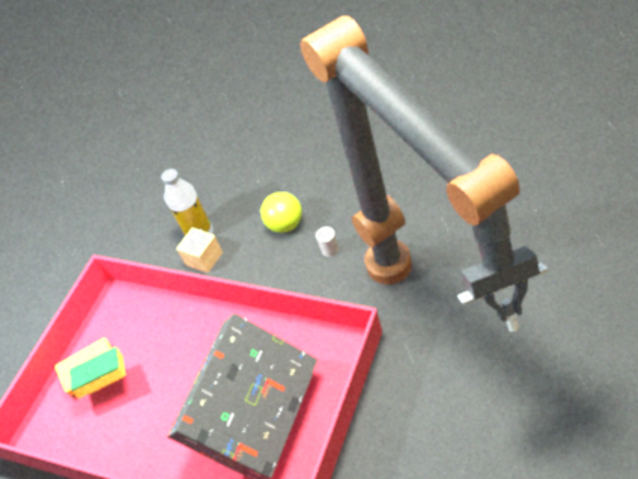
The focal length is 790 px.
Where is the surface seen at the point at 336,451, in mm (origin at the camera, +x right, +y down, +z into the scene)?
(29, 348, 1311)

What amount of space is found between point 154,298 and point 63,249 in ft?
0.916

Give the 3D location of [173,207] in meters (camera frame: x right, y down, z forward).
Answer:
(-0.286, -0.064, 1.596)

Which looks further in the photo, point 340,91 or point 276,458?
point 276,458

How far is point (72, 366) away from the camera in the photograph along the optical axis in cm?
151.9

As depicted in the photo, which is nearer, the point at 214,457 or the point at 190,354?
the point at 214,457

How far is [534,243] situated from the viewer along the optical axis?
4.925 ft

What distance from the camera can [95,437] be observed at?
1.447 meters

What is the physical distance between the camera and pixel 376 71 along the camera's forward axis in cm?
109.6

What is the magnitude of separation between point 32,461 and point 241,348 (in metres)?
0.417

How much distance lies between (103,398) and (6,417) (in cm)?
16.4

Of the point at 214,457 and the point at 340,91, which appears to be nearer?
the point at 340,91

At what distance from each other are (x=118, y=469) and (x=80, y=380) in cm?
17.2

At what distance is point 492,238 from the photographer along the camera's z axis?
41.59 inches

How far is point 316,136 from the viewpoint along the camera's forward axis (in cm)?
180.8

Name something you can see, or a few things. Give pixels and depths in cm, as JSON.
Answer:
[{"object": "bottle", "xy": [185, 204], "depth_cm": 159.2}, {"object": "box", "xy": [244, 399], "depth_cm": 130.8}, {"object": "sponge", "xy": [97, 372], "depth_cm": 144.7}, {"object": "cube", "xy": [200, 250], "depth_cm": 159.4}]

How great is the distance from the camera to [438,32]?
194.7cm

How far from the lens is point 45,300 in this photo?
1.675 meters
